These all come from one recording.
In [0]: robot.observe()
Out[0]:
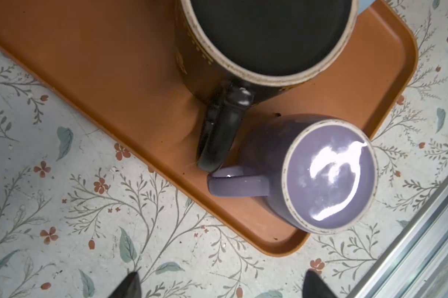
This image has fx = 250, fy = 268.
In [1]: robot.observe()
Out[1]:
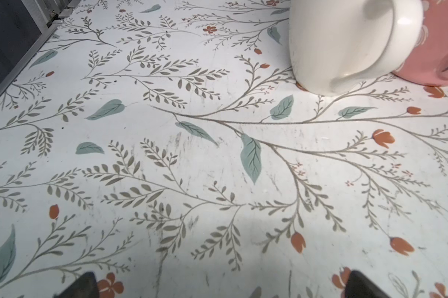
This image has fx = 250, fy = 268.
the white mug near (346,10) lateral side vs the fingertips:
right
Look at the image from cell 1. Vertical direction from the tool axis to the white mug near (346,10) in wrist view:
up
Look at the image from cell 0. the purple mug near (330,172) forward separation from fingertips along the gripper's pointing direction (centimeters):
8
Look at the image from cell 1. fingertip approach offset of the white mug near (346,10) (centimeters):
11
